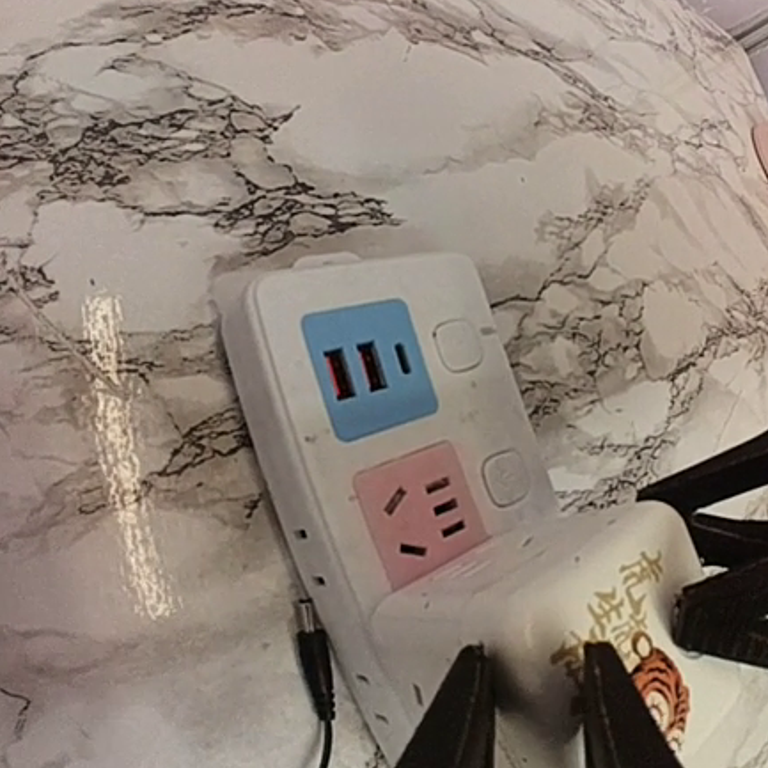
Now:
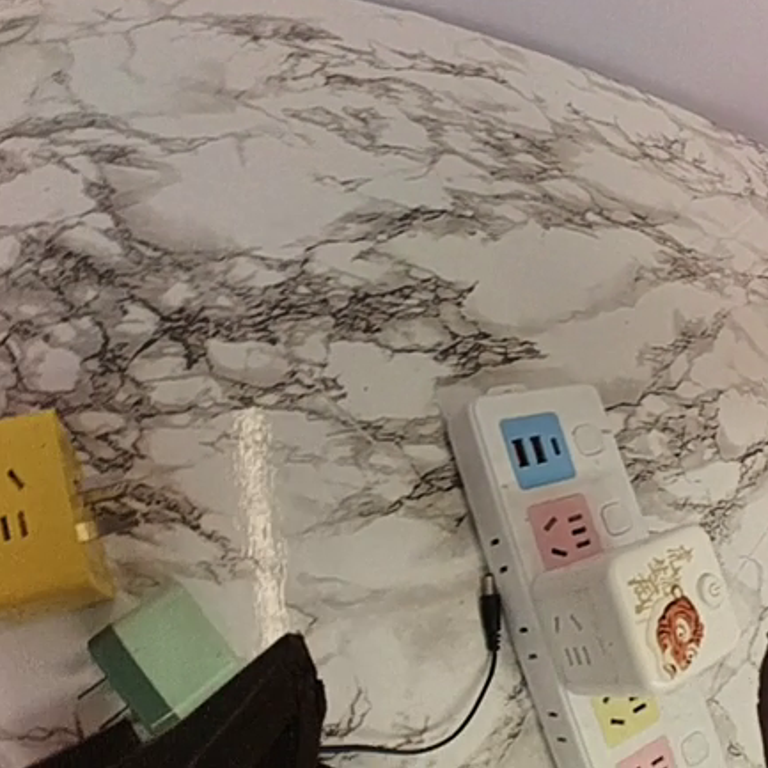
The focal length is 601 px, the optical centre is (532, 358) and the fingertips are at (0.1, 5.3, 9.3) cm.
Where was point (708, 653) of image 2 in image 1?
[694, 737]
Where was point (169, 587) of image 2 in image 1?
out of view
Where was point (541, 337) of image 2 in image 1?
[394, 194]
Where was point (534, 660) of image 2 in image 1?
[386, 724]
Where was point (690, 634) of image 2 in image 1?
[670, 713]
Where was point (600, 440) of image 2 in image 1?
[479, 346]
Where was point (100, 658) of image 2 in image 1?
out of view
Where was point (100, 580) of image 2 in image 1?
out of view
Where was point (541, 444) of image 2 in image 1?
[377, 356]
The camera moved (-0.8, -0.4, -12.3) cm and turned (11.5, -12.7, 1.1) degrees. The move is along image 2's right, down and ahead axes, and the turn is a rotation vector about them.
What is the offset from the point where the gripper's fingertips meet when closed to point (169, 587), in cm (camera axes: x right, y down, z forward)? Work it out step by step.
Match in image 1: out of view, so can't triangulate
Depth by eye ≈ 17.8 cm
Right of the camera ≈ -13.1 cm
Down from the camera ≈ 8.3 cm
From the fingertips = (right, down, depth) - fingertips = (-13.1, 8.3, 17.8) - (0.1, 5.3, 9.3) = (-13.2, 3.0, 8.5) cm
Between the fingers? no
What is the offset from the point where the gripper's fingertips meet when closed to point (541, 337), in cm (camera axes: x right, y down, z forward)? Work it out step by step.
Match in image 1: (394, 194)
Lens distortion: too large to triangulate
Depth by eye ≈ 35.2 cm
Right of the camera = (x - centre x) · depth / focal length = (541 - 532) · 35.2 / 601 = 0.5 cm
Down from the camera = (y - centre y) · depth / focal length = (337 - 358) · 35.2 / 601 = -1.2 cm
From the fingertips = (right, down, depth) - fingertips = (0.5, -1.2, 35.2) - (0.1, 5.3, 9.3) = (0.4, -6.5, 25.9) cm
Between the fingers? no
